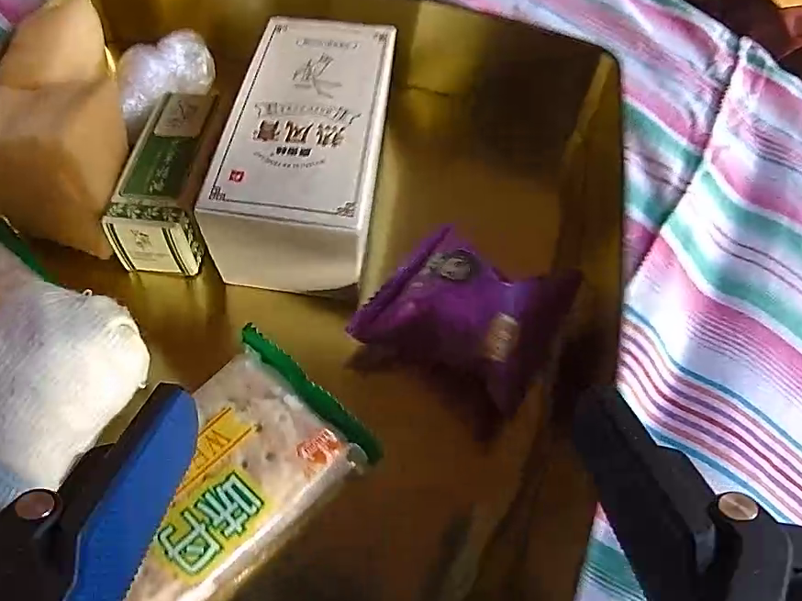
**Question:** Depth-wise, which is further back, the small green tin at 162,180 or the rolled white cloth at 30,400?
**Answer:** the small green tin

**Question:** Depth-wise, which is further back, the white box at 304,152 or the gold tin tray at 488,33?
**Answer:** the gold tin tray

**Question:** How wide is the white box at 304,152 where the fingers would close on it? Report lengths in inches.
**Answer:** roughly 2.1 inches

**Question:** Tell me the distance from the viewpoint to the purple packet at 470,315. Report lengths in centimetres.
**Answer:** roughly 16.9 centimetres

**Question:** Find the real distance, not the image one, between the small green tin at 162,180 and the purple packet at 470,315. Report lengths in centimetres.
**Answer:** roughly 11.8 centimetres

